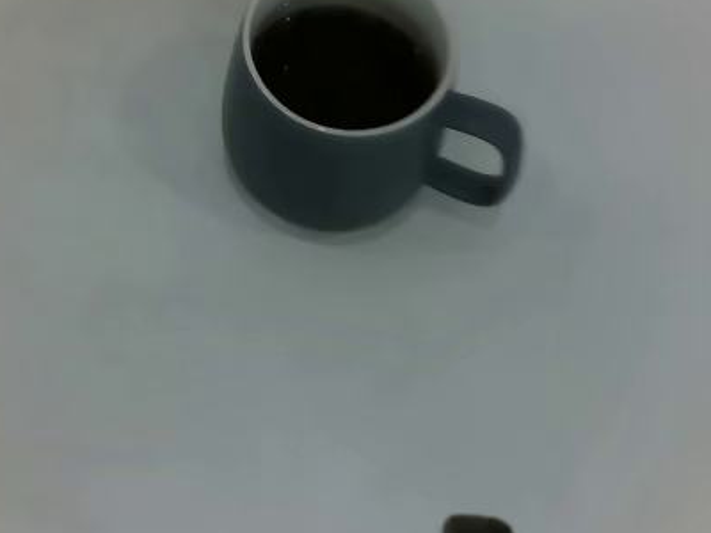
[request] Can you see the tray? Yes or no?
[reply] no
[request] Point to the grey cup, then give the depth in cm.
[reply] (x=336, y=102), 44.8 cm
